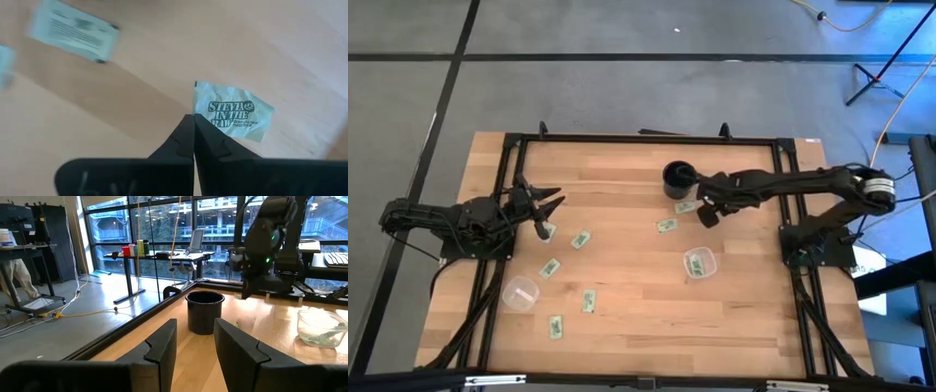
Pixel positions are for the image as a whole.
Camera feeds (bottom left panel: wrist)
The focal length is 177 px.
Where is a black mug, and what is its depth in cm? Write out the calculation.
Location: (204, 311)
Endpoints: (187, 312), (221, 312)
Size in pixels = 221 − 187 = 34 px
True size ≈ 8.4 cm
Distance from the camera = focal length × true size / size in pixels = 177 × 8.4 / 34 = 43.7 cm
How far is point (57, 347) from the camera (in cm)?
170.9
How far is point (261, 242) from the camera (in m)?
0.397
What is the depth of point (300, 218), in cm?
56.1
